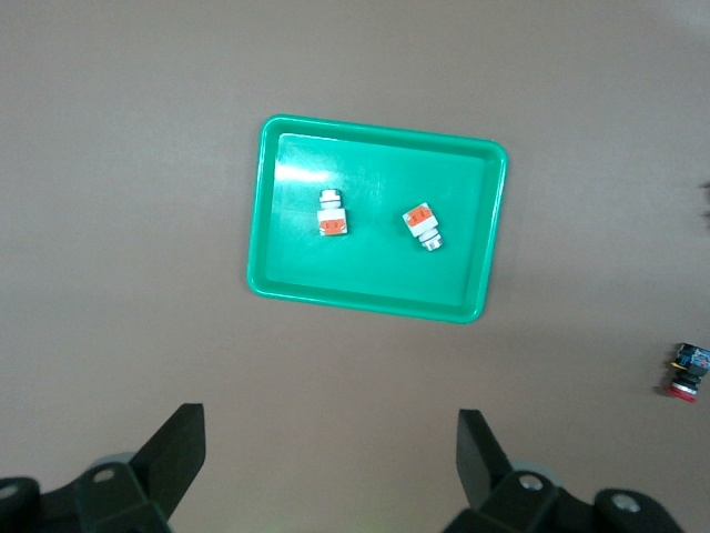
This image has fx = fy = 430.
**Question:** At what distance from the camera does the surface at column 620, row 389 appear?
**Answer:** It's 0.637 metres away.

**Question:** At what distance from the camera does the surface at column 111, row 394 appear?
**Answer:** It's 0.662 metres away.

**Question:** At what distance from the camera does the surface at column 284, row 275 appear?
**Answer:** It's 0.630 metres away.

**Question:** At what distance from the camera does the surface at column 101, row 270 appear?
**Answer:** It's 0.636 metres away.

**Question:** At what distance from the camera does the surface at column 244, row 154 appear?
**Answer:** It's 0.607 metres away.

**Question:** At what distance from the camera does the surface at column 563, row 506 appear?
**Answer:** It's 0.101 metres away.

